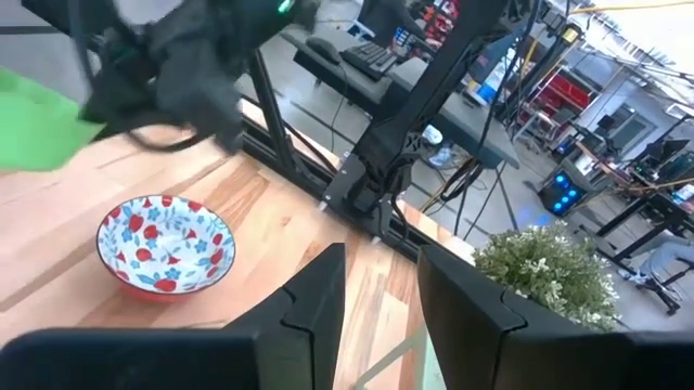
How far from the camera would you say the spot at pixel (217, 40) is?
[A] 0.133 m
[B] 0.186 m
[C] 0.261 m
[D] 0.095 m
C
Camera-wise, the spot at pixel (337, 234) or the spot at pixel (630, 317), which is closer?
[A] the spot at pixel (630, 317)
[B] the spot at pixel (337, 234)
B
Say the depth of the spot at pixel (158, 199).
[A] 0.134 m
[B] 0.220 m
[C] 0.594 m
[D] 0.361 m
D
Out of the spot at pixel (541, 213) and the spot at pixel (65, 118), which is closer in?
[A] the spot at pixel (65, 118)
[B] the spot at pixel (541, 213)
A
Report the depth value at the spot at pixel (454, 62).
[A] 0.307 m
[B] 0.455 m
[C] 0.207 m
B
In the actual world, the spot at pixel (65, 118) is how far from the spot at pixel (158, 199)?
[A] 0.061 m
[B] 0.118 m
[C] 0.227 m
B
